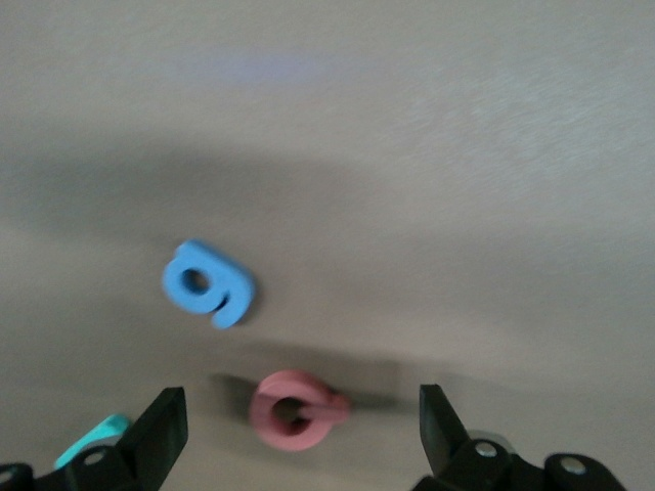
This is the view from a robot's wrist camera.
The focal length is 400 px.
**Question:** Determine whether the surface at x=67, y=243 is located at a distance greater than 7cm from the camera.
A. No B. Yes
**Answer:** B.

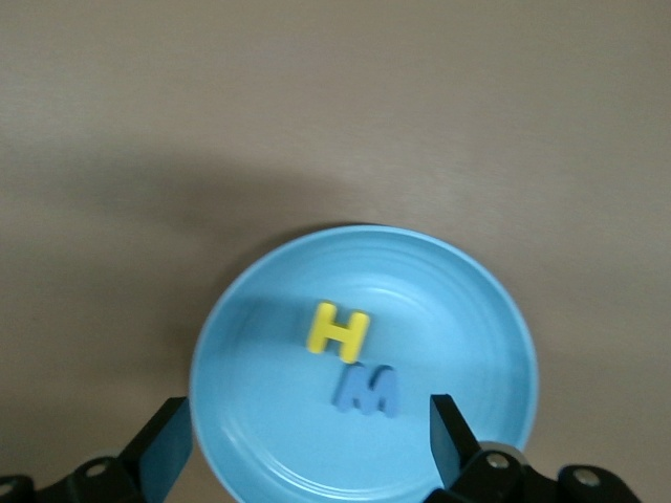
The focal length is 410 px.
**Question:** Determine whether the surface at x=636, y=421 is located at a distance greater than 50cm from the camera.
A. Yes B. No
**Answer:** B.

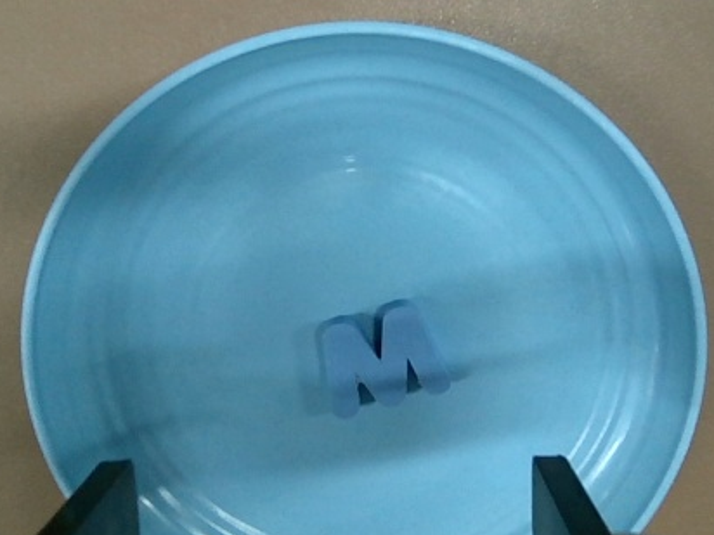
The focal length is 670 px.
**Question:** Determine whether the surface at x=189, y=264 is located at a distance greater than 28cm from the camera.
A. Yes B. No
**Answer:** B.

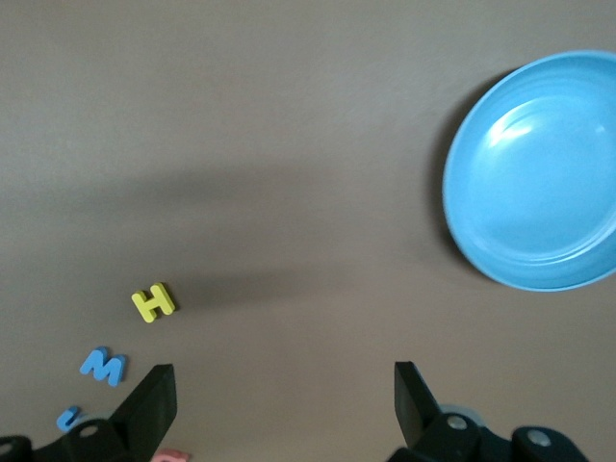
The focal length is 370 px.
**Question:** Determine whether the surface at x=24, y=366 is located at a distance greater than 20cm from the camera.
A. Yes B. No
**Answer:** A.

